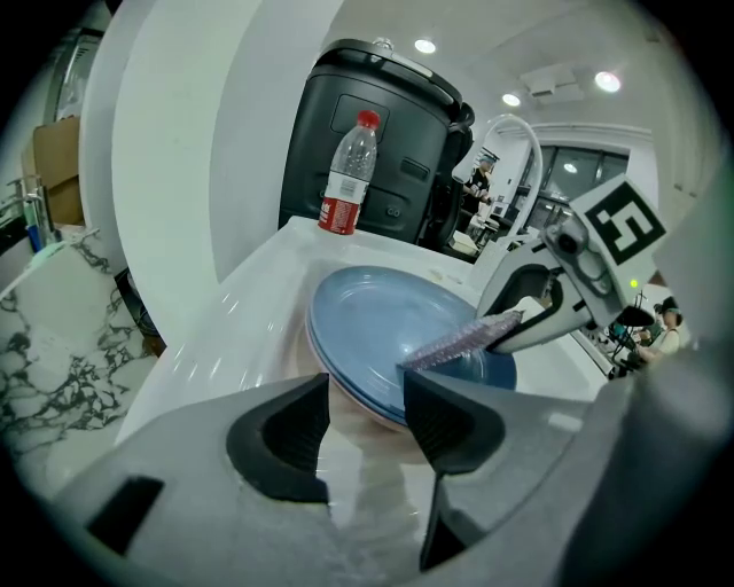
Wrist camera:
The z-distance from the camera to the spot at pixel (395, 156) is 46.6 centimetres.
In this image, the depth of the spot at pixel (227, 294) is roughly 12.9 centimetres.
Along the camera's viewing axis, the spot at pixel (529, 288) is 14.1 centimetres out.
The range from the camera to the spot at pixel (215, 273) is 17.3 centimetres.
